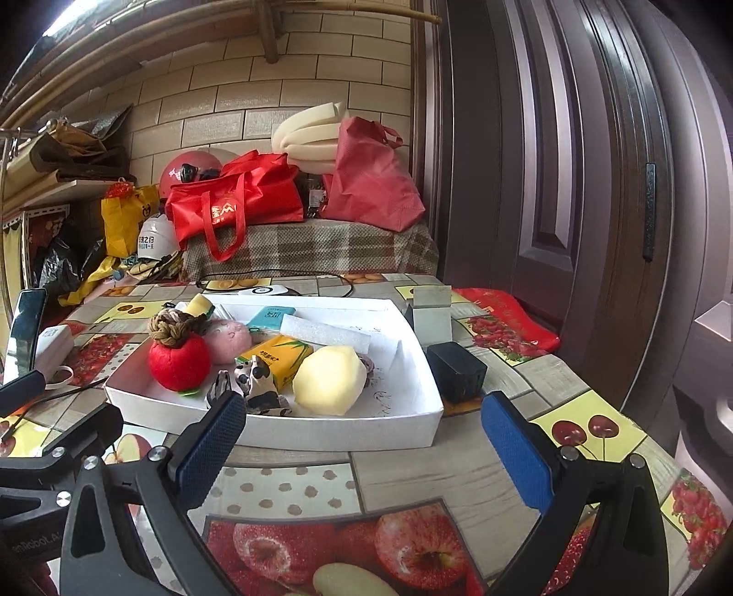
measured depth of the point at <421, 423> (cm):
19.2
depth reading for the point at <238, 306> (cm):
39.2
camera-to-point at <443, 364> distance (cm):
27.5
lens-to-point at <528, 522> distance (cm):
12.5
